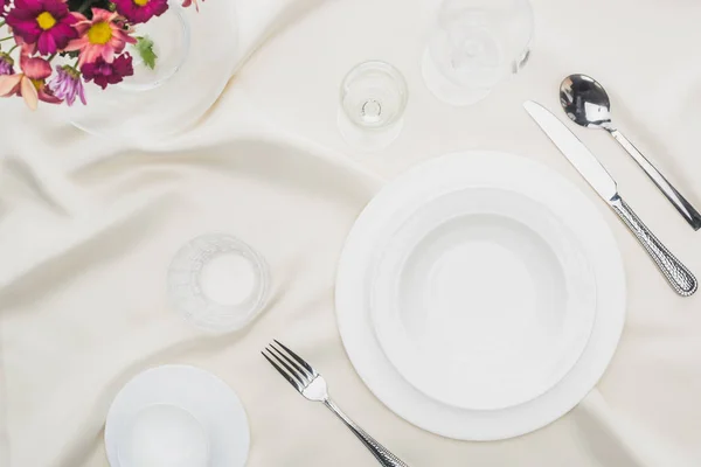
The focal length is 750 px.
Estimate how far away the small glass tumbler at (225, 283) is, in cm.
86.3
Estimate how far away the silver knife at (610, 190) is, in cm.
82.6
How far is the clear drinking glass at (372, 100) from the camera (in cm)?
84.7
